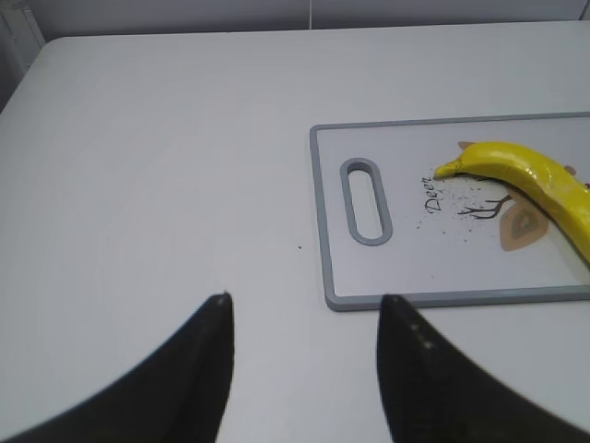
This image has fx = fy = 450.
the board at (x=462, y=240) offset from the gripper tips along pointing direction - 10.7 inches
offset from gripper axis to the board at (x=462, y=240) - Right 5.7 inches and down 3.8 inches
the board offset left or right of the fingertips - Right 5.7 inches
